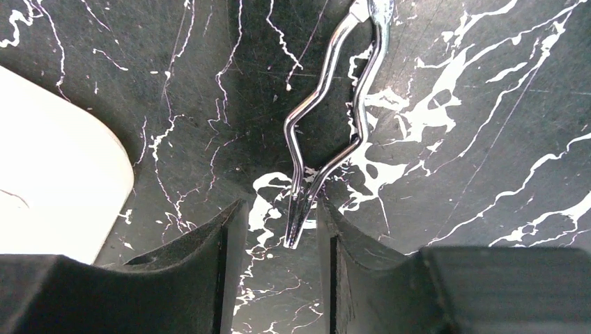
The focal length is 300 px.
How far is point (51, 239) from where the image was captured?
0.199 m

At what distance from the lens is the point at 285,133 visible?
0.132m

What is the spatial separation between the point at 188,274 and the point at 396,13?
97mm

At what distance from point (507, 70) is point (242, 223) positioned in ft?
0.392

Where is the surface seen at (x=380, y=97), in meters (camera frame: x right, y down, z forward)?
(0.033, -0.028, 0.117)

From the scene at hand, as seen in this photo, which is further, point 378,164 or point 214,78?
point 378,164

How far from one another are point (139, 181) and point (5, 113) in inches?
2.42

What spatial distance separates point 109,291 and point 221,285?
0.055 metres

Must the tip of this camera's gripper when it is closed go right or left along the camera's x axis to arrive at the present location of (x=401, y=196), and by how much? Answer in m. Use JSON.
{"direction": "right", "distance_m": 0.060}

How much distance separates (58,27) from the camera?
11.0 centimetres

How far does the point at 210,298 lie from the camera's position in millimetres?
83

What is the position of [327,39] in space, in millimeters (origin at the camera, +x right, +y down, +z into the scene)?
(11, -45, 104)

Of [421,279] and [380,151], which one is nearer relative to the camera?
[421,279]

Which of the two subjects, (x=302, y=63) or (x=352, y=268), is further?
(x=302, y=63)

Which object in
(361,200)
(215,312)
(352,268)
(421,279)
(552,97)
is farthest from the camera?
(361,200)

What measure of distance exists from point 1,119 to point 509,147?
0.728ft

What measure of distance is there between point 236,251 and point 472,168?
110mm

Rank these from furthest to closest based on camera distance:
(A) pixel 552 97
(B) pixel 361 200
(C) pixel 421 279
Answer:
(B) pixel 361 200 → (A) pixel 552 97 → (C) pixel 421 279

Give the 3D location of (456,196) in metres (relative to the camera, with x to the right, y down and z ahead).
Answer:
(0.079, 0.013, 0.148)

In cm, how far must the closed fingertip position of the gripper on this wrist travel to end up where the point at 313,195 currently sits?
1.9

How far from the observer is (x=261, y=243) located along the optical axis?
18.9cm

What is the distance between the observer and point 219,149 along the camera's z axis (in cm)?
14.1

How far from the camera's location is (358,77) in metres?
0.112

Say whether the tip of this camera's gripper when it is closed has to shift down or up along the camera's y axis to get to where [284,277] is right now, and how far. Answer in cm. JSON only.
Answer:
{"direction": "down", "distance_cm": 5.9}

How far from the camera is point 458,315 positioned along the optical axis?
0.099ft

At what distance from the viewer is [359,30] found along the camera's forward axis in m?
0.101

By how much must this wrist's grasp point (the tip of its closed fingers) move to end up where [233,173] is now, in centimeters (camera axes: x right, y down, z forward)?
(-2.3, -1.6, 0.2)
